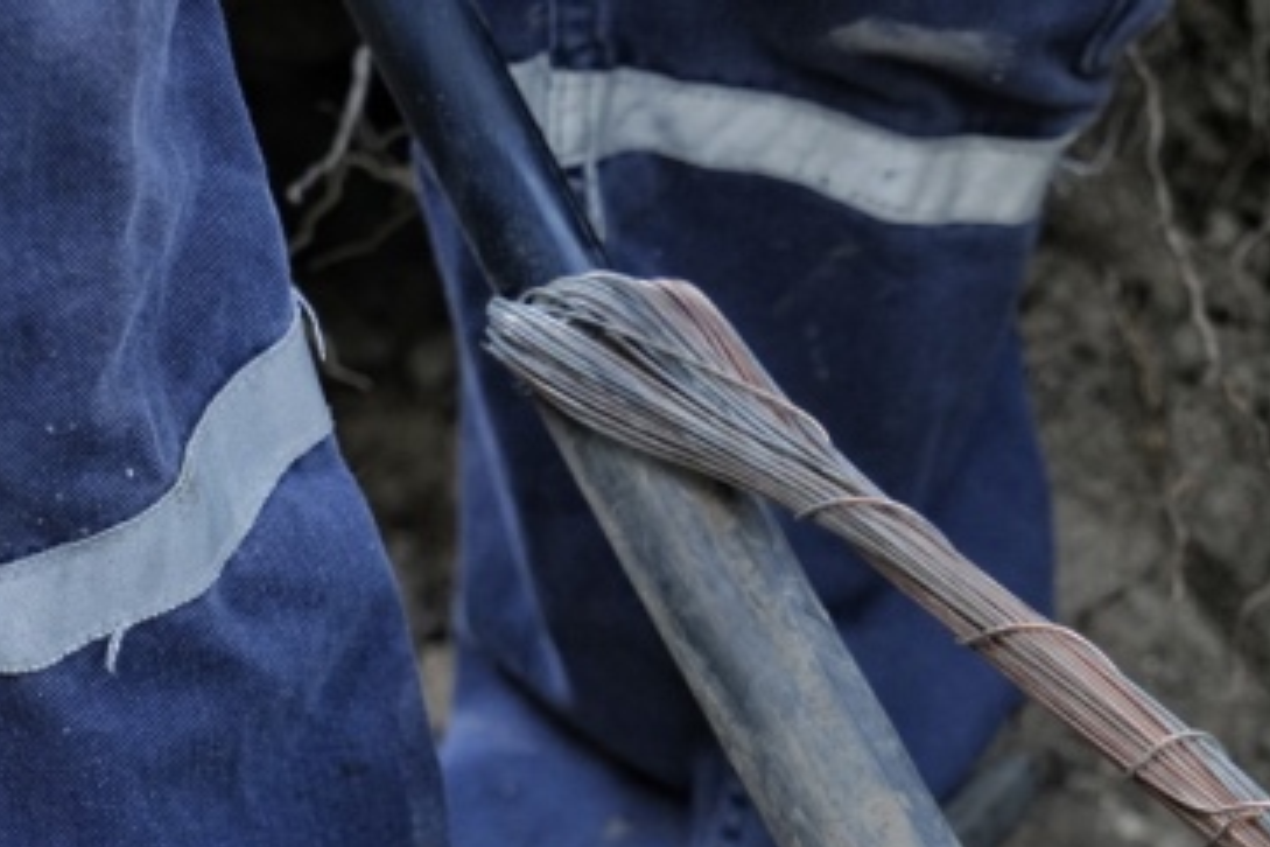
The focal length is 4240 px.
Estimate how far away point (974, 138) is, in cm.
122.9
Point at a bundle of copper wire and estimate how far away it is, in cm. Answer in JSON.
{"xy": [792, 463], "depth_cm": 108.2}
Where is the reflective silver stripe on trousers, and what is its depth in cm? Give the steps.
Location: (788, 141)
Edge pixels: (516, 85), (1040, 190)
Apparent span = √((1040 - 516)² + (190 - 85)²) = 534 px
Physical span ≈ 15.4 cm
Depth = focal length × physical span / apparent span = 4240 × 15.4 / 534 = 122.3 cm
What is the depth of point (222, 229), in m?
1.081
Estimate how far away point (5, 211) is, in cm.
101.4
